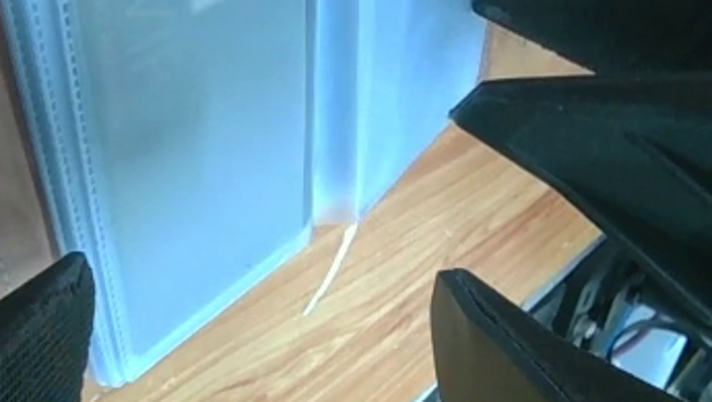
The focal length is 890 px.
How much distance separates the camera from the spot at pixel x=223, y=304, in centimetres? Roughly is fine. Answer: Around 19 centimetres.
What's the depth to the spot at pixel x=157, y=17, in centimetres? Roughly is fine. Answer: Depth: 14 centimetres.
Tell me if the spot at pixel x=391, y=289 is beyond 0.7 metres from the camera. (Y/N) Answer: N
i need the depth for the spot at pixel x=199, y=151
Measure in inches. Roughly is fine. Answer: Somewhere near 6 inches.
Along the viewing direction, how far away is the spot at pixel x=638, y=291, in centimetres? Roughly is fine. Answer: That's 53 centimetres.
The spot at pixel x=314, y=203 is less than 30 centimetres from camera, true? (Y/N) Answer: Y
